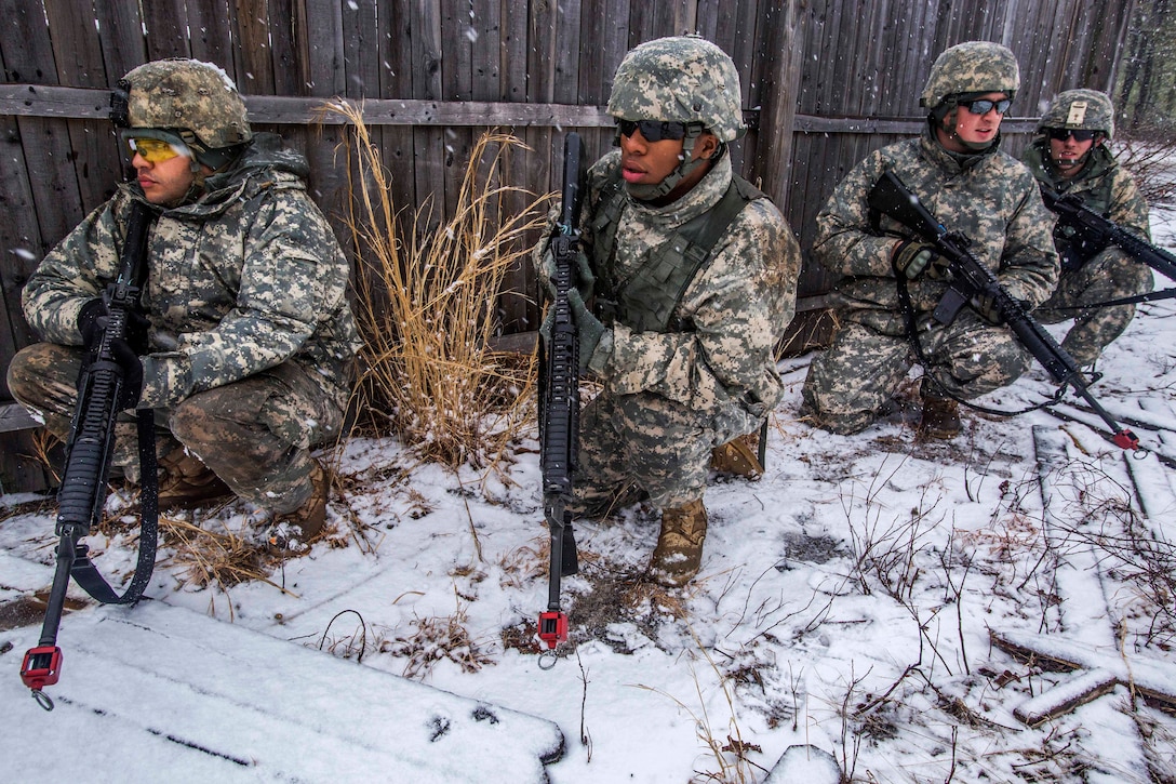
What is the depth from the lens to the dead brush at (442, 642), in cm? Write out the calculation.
Edge pixels: (378, 650), (461, 604)
Physical span across the view ≈ 29.2 cm
Span in pixels = √((461 - 378)² + (650 - 604)²) = 95 px
Focal length ≈ 670 px
Distance from the camera = focal length × physical span / span in pixels = 670 × 29.2 / 95 = 205.9 cm
